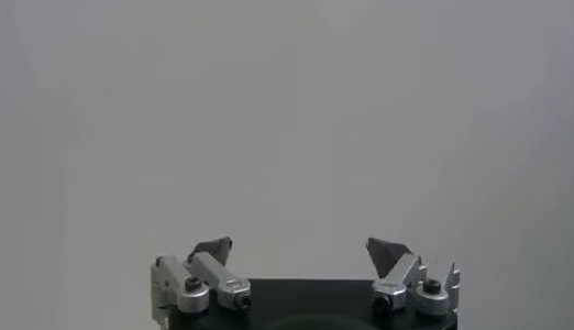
> Check: the spot at pixel x=399, y=140 nearer than 70 centimetres to camera?
Yes
> Check: the spot at pixel x=452, y=117 nearer than 100 centimetres to camera?
Yes
> Check: the spot at pixel x=533, y=319 nearer than 85 centimetres to camera?
Yes
